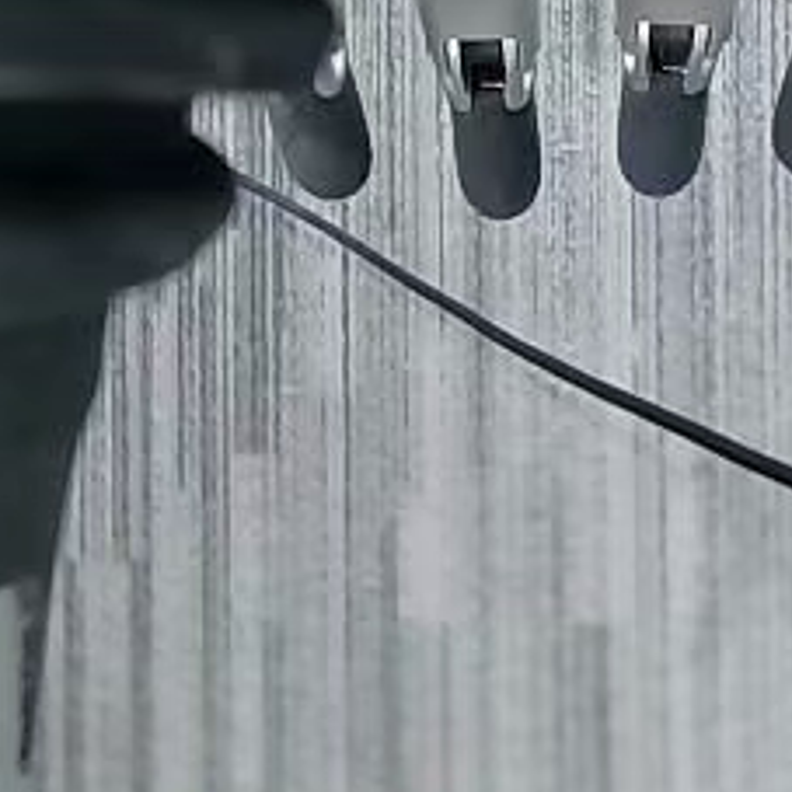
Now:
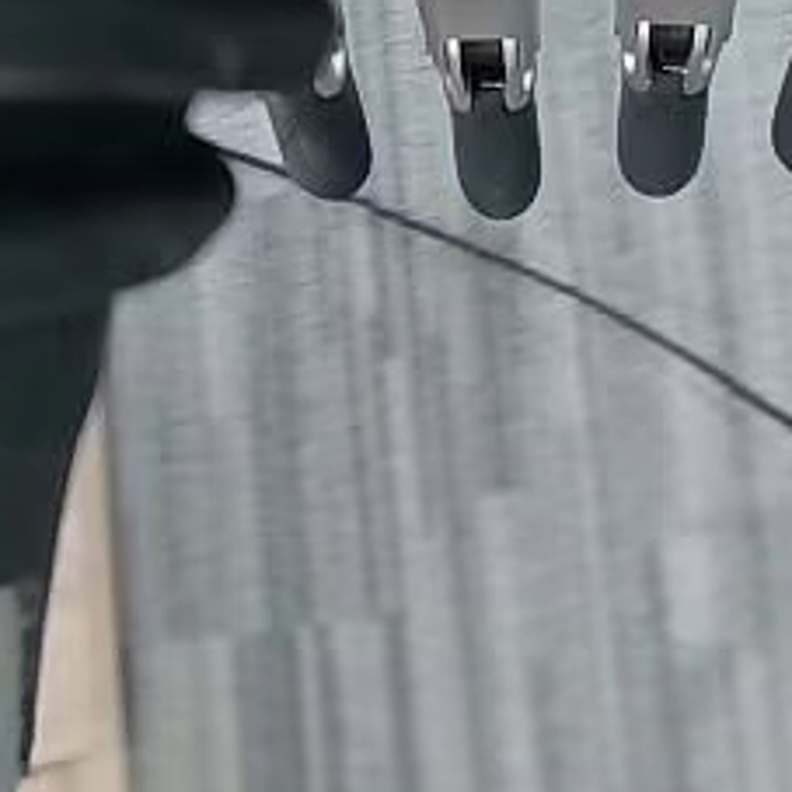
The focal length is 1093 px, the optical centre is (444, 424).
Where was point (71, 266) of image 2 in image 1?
on the gripper
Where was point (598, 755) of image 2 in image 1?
[313, 717]
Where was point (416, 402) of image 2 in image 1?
[183, 363]
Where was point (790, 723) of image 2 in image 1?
[487, 706]
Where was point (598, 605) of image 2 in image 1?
[329, 577]
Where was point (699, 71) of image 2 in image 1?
on the gripper
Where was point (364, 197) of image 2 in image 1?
hidden
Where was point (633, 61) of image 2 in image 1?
on the gripper
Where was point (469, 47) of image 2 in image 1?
on the gripper
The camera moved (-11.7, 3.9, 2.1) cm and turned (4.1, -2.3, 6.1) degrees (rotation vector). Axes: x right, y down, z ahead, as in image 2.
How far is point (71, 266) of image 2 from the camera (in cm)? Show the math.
Match in image 1: it moves with the camera, so can't triangulate
Depth by eye ≈ 5.8 cm
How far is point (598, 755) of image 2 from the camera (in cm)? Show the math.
Match in image 1: (313, 717)
Lens distortion: small
With the camera's turn undone = (313, 717) rotated by (-4.1, 2.3, -6.1) degrees = (391, 812)
Shift in x = 391 - 598 = -207 px
Pixels from centre = 391 - 444 = -53 px
Depth = (focal length × move right - pixels from centre × move ahead) / shift = (1093 × (-11.7) - (-53) × 2.1) / (-207) = (-12788.1 - (-111.3)) / (-207) = -12676.8 / (-207) = 61.2 cm
